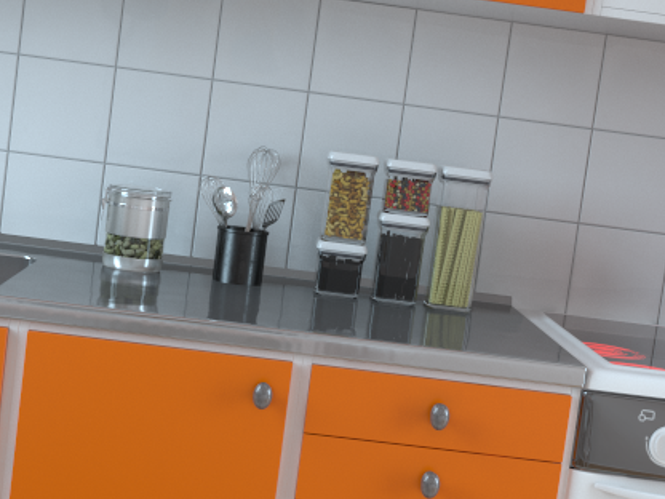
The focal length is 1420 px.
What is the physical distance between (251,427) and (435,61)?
3.10ft

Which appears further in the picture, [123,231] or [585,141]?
[585,141]

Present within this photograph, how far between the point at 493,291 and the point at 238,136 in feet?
1.92

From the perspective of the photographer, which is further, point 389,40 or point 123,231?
point 389,40

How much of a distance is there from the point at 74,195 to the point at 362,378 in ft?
2.87

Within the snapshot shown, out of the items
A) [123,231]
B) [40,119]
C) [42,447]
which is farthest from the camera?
[40,119]

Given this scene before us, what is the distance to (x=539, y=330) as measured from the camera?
2.48 metres

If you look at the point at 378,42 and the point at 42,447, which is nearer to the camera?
the point at 42,447

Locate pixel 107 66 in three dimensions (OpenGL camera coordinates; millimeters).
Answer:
(-432, 352, -2727)

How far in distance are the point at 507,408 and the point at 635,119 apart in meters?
0.87

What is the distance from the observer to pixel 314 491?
214cm

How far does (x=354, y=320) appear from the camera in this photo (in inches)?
90.6

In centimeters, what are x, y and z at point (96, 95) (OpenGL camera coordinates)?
(-45, 30, -273)

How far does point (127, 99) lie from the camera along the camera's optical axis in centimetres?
273

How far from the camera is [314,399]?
213cm

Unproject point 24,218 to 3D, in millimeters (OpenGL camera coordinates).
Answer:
(-597, 60, -2746)

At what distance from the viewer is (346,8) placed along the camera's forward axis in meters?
2.73

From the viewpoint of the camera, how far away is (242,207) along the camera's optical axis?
276cm

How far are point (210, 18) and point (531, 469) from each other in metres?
1.10

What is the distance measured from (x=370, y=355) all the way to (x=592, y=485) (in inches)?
15.6

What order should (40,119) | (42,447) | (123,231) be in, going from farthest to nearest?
1. (40,119)
2. (123,231)
3. (42,447)

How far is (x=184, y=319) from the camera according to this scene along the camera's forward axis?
2.11 metres

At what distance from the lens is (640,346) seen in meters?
2.45
